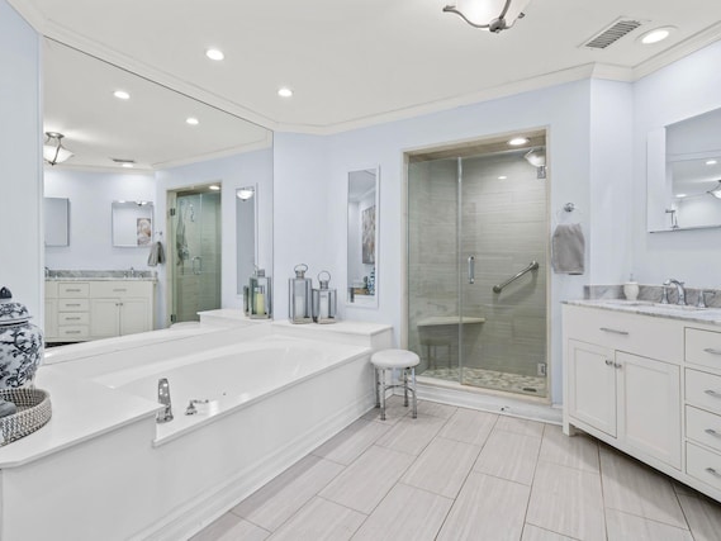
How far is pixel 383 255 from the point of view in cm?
347

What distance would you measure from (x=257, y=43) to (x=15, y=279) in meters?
1.82

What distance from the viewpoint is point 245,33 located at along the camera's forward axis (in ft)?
7.11

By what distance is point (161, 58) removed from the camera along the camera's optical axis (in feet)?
7.90

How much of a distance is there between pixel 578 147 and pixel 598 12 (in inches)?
33.9

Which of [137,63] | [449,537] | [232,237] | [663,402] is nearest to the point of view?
[449,537]

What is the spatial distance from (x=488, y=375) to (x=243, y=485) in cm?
257

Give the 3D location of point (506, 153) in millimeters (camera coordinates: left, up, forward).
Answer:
(-1392, 1114, 3622)

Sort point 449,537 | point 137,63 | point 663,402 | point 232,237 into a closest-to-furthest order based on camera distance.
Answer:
point 449,537 < point 663,402 < point 137,63 < point 232,237

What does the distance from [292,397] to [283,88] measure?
2241 millimetres

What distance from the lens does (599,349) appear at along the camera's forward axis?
230 centimetres

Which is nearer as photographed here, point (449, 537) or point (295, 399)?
point (449, 537)

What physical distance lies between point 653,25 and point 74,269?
357cm

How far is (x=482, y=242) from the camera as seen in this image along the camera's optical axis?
12.3 feet

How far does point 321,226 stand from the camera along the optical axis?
372 cm

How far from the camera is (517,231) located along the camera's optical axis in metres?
3.67

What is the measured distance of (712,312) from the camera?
203cm

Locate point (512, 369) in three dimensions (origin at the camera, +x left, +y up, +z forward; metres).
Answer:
(-1.49, -0.97, 3.72)

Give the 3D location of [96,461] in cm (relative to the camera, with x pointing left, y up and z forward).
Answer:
(89, -65, 127)

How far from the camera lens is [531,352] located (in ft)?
11.9

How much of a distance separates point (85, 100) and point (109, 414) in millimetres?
2017

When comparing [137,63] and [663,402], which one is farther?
[137,63]

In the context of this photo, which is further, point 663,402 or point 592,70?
point 592,70
